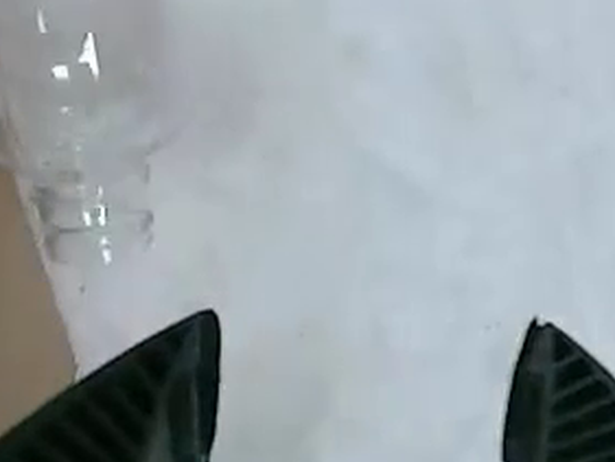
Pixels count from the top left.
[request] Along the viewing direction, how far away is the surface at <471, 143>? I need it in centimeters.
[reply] 18.4 cm, roughly.
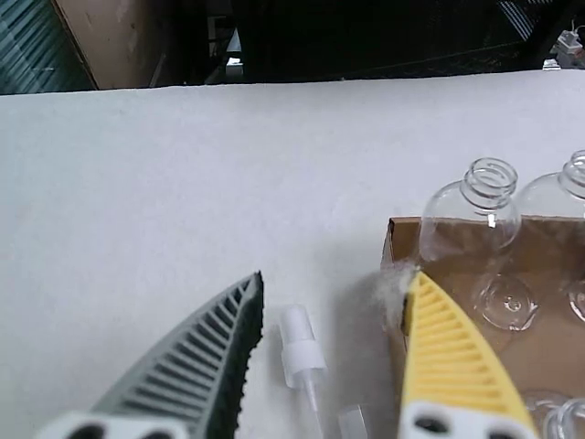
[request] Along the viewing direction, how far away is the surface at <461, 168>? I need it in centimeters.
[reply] 30.6 cm, roughly.
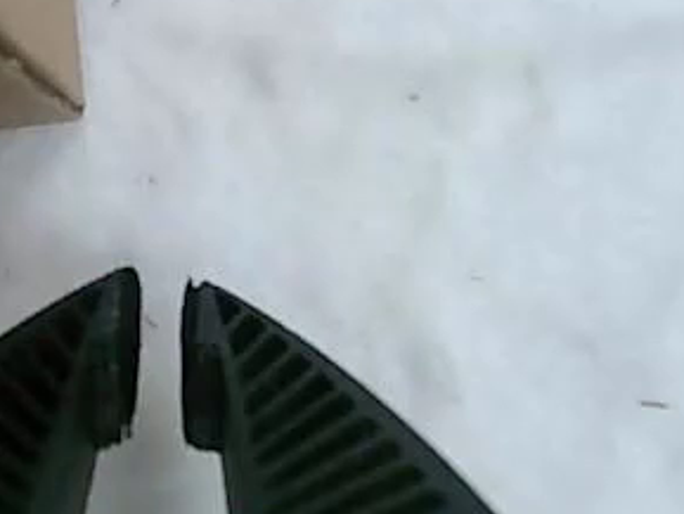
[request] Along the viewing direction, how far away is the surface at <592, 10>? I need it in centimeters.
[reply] 16.8 cm, roughly.
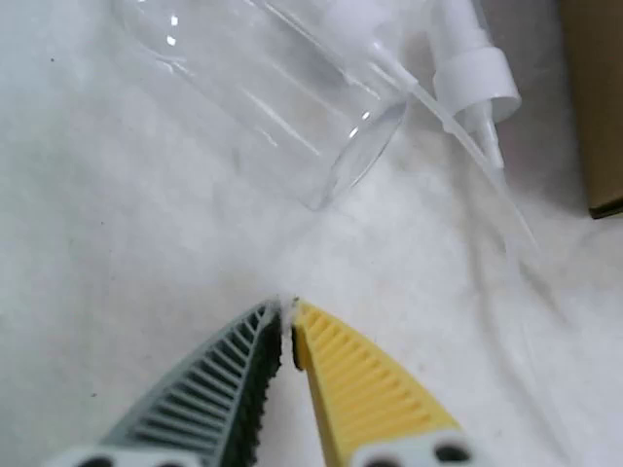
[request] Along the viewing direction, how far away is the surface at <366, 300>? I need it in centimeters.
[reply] 17.1 cm, roughly.
